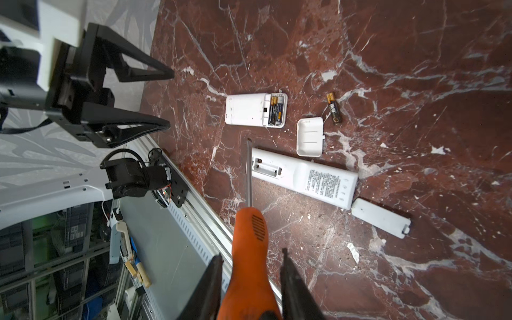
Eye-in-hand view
Is the white plastic lid at (310, 126) small enough across to fit a 3.5 in opening? yes
Looking at this photo, what's the depth of the white plastic lid at (310, 126)? 11.2 in
